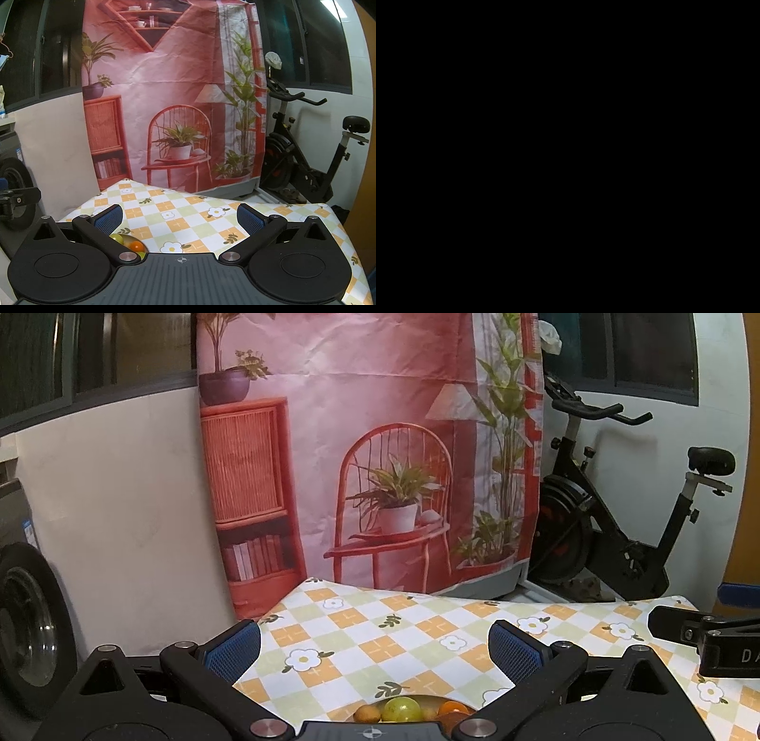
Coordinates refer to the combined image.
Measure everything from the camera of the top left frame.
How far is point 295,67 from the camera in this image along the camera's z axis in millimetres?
1285

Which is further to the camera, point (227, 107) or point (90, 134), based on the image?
point (227, 107)

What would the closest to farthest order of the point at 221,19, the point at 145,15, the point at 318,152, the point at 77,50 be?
the point at 145,15 < the point at 221,19 < the point at 77,50 < the point at 318,152

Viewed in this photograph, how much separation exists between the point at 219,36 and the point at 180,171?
3.092ft

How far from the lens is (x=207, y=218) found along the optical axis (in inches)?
20.19

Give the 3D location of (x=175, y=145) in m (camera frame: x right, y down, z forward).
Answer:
(-0.030, -0.113, 1.054)

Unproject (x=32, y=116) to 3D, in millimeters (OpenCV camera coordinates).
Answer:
(-1083, -351, 913)

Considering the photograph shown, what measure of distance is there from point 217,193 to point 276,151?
1.964 ft

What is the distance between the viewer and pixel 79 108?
104.1 centimetres

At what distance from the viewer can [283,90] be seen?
115.2 cm

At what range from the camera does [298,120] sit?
1290 mm

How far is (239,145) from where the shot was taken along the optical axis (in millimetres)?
1220

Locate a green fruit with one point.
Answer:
[118, 238]

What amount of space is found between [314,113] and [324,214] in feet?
3.578

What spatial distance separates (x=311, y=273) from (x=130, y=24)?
1120 millimetres

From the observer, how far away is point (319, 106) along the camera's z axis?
1.030m

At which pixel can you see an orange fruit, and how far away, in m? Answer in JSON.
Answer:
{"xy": [136, 245], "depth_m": 0.367}

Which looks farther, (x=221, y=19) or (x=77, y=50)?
(x=77, y=50)

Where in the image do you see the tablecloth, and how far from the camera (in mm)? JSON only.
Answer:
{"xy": [188, 223], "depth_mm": 499}

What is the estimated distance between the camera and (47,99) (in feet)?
3.084
